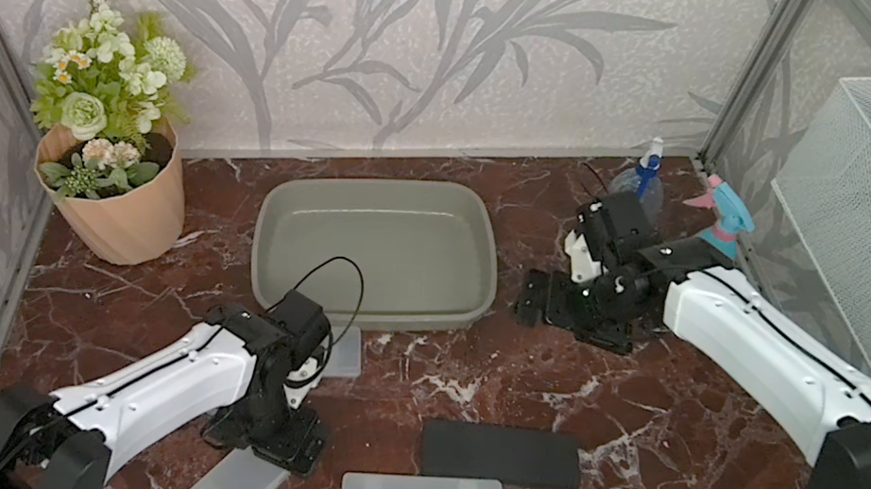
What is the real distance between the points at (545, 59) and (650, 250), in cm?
56.9
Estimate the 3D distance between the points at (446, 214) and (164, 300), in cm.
46.5
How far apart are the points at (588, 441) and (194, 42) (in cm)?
81.7
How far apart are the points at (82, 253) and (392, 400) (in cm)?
53.9
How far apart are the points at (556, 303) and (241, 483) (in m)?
0.439
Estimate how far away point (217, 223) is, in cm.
114.6
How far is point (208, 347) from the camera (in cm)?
59.7
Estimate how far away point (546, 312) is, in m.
0.780
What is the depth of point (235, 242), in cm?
111.6
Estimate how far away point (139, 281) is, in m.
1.068
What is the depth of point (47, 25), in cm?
106.7
